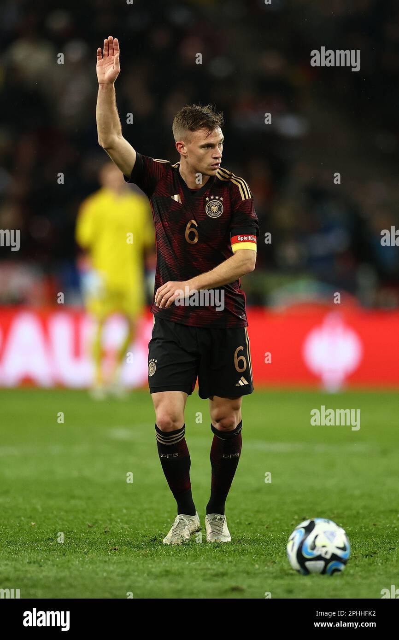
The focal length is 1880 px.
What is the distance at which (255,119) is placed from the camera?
32.3 metres

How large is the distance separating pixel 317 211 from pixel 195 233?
2194cm

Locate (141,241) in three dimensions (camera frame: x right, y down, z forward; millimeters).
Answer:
(-694, -948, 22609)

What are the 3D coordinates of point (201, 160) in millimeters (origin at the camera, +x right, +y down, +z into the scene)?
(8, -785, 9242)

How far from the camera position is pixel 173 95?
3095 centimetres

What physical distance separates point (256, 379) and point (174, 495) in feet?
50.4

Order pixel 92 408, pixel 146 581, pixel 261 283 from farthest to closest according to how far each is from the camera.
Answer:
pixel 261 283, pixel 92 408, pixel 146 581

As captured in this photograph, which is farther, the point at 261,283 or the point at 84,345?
the point at 261,283

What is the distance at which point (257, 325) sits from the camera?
24.5 m

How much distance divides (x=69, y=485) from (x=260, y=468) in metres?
1.95

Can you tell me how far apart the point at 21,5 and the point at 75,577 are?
950 inches

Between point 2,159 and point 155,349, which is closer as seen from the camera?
point 155,349

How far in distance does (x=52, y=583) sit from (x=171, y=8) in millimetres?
25693

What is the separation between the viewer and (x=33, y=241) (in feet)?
96.9

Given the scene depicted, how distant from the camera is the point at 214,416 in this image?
9.62 meters

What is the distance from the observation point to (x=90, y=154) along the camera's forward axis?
3037 centimetres

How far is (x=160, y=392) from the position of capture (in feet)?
30.3

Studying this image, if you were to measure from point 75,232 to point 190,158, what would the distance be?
20771 mm

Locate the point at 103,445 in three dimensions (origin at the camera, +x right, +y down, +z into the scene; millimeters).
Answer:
(-809, 1058, 15945)

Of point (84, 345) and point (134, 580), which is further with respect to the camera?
point (84, 345)

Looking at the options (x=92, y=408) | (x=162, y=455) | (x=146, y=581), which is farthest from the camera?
(x=92, y=408)

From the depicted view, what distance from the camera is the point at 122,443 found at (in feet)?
53.1

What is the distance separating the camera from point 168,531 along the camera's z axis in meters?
9.90
